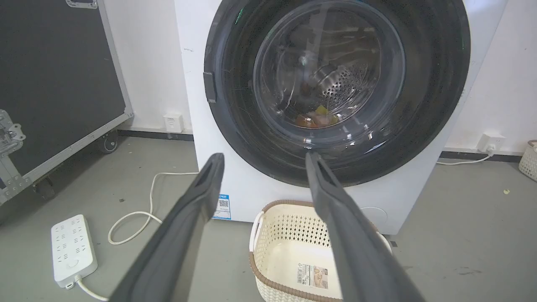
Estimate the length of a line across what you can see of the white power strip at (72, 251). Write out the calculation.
Actual size ≈ 11.1 cm
Edge pixels: (52, 257), (92, 246)
Size in the image = sqrt((92 - 52)^2 + (257 - 246)^2) = 41 px
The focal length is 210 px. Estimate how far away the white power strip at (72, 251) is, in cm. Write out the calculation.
Distance = focal length * actual size / size in the image = 210 * 11.1 / 41 = 56.9 cm
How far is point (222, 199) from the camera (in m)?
0.629
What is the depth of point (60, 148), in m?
0.755
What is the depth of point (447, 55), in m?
0.351
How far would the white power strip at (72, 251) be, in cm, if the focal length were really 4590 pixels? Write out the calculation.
Distance = focal length * actual size / size in the image = 4590 * 11.1 / 41 = 1242.7 cm
